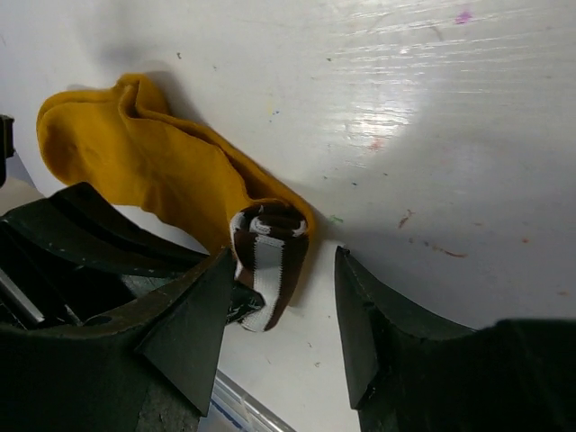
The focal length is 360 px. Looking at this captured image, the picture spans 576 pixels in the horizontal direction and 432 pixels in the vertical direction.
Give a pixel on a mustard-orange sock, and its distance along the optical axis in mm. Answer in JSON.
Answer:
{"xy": [144, 148], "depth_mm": 194}

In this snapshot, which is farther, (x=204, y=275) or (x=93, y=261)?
(x=93, y=261)

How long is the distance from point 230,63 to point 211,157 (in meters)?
0.05

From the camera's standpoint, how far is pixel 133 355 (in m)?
0.06

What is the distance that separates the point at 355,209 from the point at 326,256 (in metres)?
0.03

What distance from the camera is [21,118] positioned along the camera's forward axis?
40.7 cm

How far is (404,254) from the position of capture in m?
0.13

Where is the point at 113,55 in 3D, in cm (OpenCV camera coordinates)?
(-10.3, -9.0, 19.8)

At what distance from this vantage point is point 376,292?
0.10 m

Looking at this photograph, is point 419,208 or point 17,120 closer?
point 419,208

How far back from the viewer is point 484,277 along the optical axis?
0.11 metres

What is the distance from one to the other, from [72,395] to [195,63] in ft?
0.46

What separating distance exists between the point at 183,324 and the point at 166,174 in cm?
13.2

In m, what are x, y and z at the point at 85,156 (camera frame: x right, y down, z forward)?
(-0.158, -0.044, 0.263)

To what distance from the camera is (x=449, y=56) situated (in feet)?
0.29

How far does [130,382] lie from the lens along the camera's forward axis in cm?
6.1

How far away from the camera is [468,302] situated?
0.12 metres

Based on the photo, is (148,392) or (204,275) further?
(204,275)
